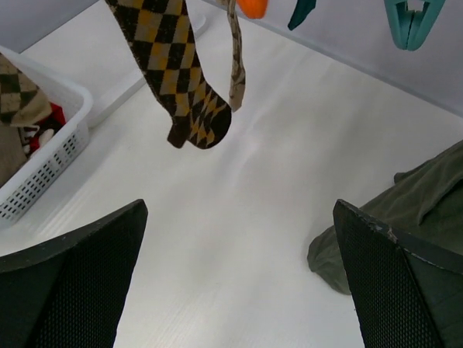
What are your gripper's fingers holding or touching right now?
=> Your gripper doesn't appear to be holding or touching anything.
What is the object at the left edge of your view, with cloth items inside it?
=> It is a white plastic basket with small holes in its side.
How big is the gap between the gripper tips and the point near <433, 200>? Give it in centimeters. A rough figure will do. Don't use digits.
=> Fifteen centimetres
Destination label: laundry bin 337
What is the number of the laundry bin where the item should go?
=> The item should go in laundry bin 337.
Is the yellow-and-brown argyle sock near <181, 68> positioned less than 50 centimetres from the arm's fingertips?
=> Yes
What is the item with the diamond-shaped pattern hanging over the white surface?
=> It is an argyle sock.
